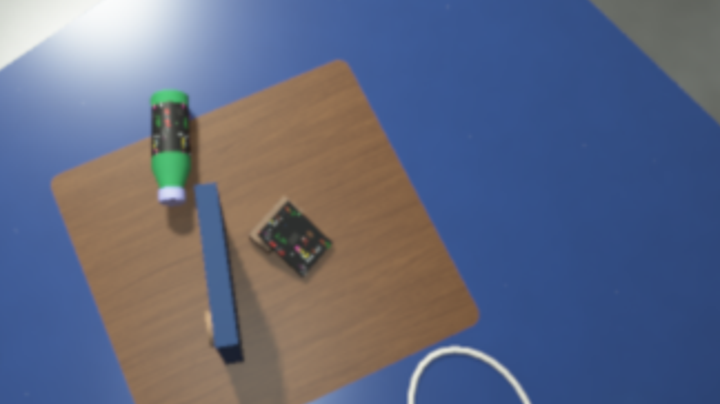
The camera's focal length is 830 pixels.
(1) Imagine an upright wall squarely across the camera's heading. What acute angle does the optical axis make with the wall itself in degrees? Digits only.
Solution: 18
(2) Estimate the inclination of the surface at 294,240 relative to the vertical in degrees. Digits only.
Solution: 72
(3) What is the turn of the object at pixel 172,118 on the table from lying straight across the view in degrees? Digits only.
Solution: 85
